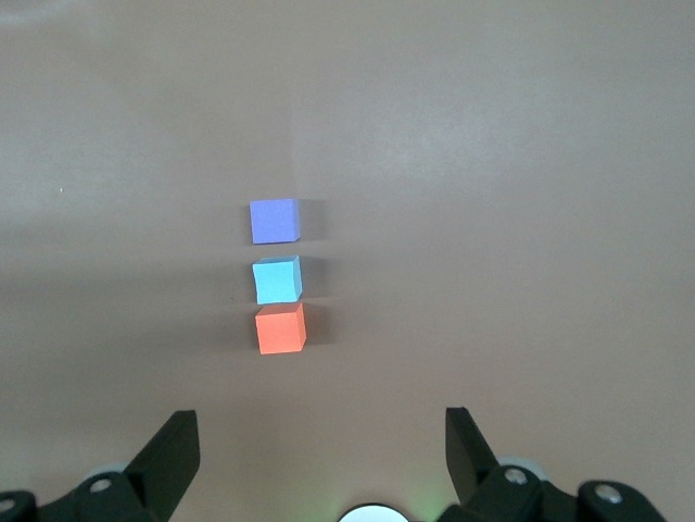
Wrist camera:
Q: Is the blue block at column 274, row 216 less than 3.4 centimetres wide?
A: No.
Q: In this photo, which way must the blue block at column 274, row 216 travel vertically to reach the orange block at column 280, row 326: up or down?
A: Down.
